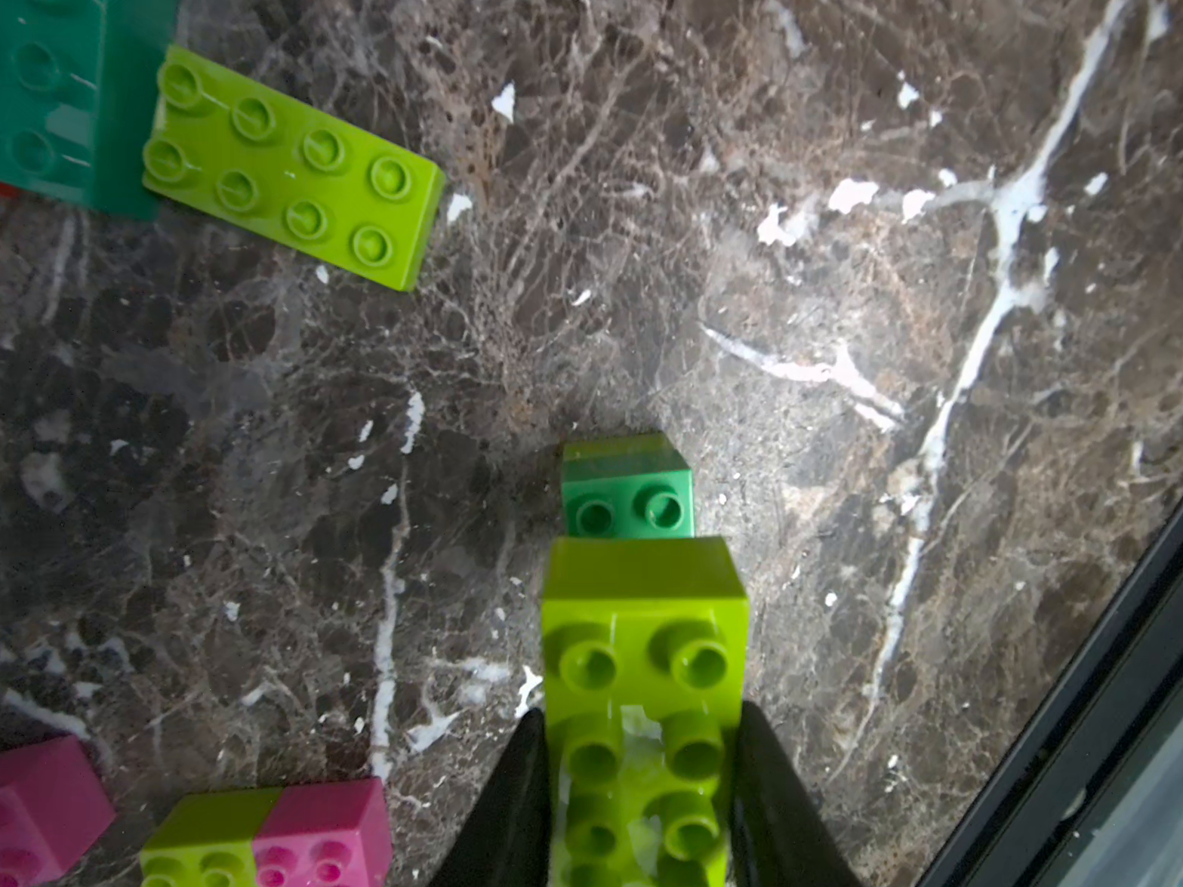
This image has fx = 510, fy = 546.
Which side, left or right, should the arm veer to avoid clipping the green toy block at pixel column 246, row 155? Right
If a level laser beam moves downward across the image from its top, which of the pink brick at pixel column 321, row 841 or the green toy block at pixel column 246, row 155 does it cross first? The green toy block
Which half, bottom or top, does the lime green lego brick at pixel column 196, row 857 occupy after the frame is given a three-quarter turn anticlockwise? Top
